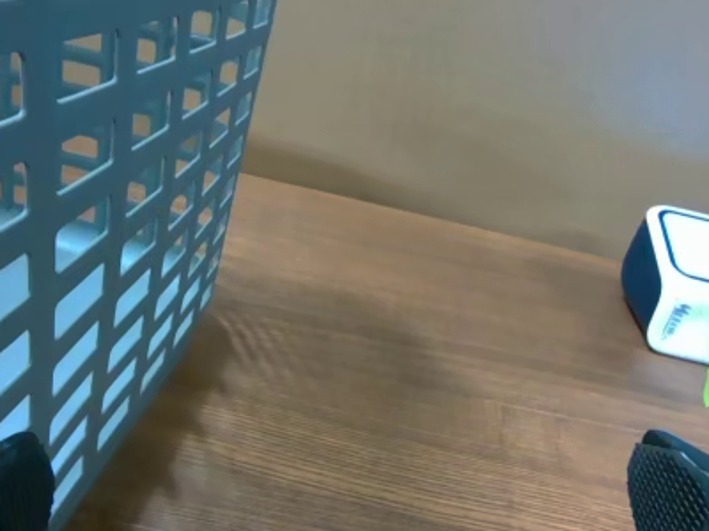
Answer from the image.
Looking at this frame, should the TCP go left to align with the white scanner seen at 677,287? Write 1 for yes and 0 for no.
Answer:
0
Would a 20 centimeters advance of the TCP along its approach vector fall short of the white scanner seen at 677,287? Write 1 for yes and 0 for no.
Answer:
1
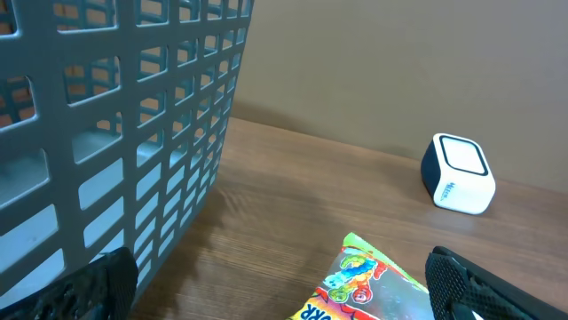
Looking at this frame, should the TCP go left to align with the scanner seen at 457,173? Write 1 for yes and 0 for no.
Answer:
0
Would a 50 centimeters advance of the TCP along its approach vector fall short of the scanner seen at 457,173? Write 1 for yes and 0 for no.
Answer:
0
